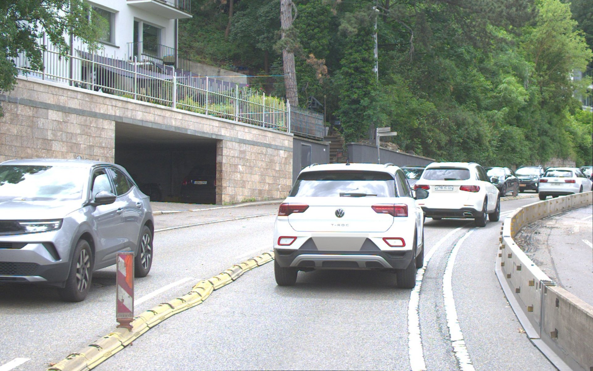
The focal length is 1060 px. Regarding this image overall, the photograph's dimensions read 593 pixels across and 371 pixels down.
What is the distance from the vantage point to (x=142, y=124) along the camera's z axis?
3077 cm

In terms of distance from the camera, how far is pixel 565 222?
29513 millimetres

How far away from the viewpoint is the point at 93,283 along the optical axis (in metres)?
11.7

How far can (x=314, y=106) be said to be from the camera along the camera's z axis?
4639cm

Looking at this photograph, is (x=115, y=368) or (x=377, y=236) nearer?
(x=115, y=368)

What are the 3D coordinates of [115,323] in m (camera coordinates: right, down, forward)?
(-1.72, 1.35, 10.17)

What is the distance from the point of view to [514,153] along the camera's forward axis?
6775 cm

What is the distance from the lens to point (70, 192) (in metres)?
13.9

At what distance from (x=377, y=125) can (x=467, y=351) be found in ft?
139

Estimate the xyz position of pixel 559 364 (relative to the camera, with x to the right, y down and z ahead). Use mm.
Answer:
(2084, 1424, 8317)

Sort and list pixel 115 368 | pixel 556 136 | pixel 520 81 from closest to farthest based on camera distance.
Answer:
1. pixel 115 368
2. pixel 520 81
3. pixel 556 136

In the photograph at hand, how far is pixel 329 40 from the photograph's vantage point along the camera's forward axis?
4943cm

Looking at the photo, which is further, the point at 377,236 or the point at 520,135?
the point at 520,135

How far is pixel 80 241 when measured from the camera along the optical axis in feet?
37.5

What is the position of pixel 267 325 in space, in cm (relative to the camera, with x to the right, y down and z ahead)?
(-26, 138, 1021)

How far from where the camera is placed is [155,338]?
31.0ft

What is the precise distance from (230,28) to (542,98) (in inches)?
958

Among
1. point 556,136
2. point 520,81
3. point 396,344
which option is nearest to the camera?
point 396,344

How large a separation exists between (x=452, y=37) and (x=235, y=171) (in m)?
24.1

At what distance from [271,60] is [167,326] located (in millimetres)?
47543

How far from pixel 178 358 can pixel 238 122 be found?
1074 inches

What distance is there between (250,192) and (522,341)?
2707 cm

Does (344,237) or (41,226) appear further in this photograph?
(344,237)
